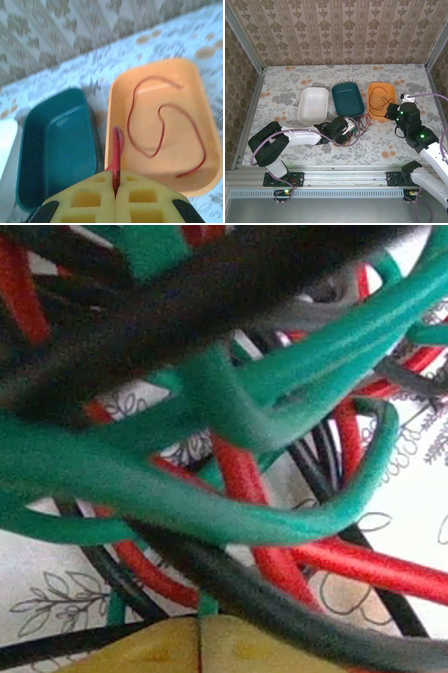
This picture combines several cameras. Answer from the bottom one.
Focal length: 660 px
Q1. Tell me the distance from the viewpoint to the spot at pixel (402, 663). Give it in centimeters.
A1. I'd estimate 7.4 centimeters.

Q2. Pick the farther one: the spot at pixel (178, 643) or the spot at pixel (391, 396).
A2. the spot at pixel (391, 396)

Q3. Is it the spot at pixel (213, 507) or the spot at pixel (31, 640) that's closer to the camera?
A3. It's the spot at pixel (213, 507).

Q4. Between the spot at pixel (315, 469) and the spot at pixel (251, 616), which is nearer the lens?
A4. The spot at pixel (251, 616) sits closer.

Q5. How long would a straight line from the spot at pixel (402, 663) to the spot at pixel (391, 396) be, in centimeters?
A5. approx 5.4 centimeters

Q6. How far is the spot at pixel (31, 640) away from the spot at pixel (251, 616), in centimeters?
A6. Approximately 6.0 centimeters.

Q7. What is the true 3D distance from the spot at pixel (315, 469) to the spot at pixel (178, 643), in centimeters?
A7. My estimate is 3.9 centimeters.

